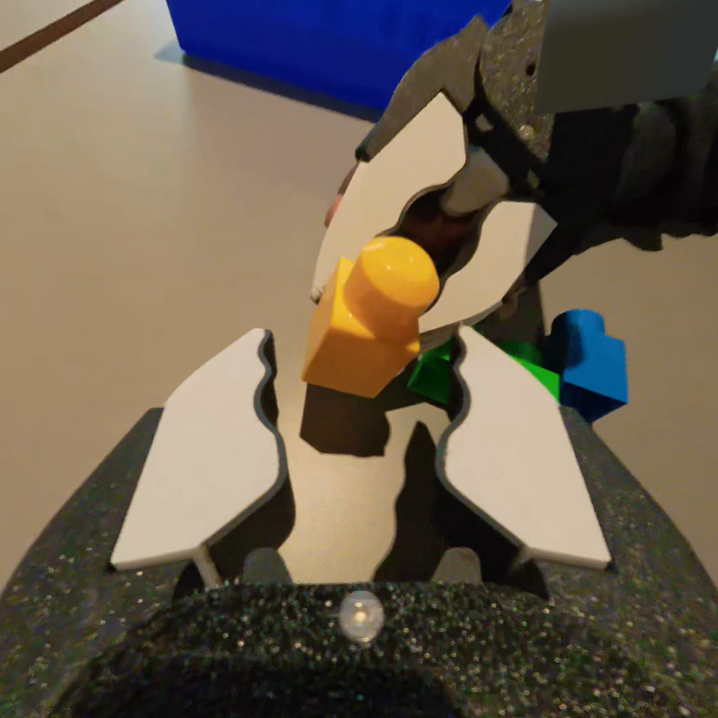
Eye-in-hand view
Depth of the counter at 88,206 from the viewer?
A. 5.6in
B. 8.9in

B.

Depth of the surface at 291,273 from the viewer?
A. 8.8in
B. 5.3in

A.

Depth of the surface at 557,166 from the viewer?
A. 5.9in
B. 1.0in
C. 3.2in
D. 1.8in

A.

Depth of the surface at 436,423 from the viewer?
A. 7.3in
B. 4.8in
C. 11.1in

A.

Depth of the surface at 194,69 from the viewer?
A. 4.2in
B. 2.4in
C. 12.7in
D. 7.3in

C.

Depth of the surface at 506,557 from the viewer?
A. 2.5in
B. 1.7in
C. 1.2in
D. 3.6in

A.

